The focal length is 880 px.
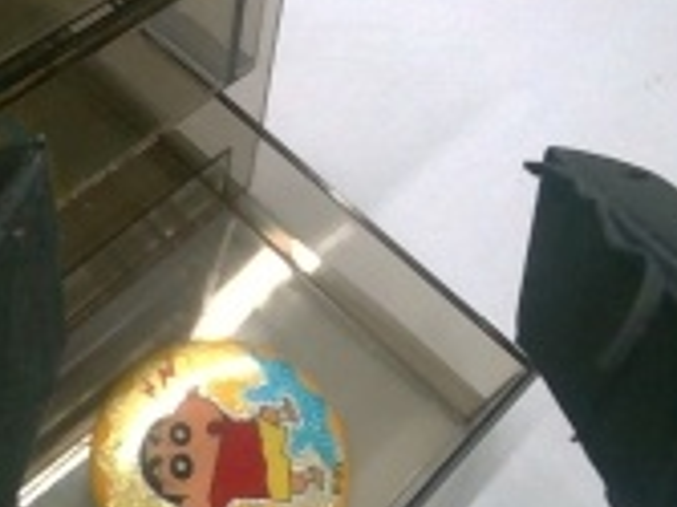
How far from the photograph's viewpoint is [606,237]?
0.294 feet

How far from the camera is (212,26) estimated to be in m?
0.13

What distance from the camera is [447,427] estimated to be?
6.34 inches

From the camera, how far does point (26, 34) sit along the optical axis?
9.8 cm

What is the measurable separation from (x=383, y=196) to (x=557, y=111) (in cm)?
5.0

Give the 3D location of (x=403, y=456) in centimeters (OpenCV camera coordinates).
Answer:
(1.1, 3.6, 15.7)

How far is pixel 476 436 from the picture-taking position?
0.15 m

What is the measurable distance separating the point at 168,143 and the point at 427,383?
0.07m

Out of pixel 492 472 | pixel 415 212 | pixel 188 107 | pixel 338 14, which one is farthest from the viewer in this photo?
pixel 338 14

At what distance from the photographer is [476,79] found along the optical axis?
211 mm

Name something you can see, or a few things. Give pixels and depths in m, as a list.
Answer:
- cartoon boy (224, 464): 0.141 m

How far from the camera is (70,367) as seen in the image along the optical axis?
0.503 ft

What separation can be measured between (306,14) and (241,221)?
0.06m

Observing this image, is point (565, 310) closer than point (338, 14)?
Yes

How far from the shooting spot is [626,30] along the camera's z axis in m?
0.23

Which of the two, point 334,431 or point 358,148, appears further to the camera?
point 358,148

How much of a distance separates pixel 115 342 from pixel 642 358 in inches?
3.95

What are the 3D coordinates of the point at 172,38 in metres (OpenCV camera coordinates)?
(-0.024, -0.030, 0.123)
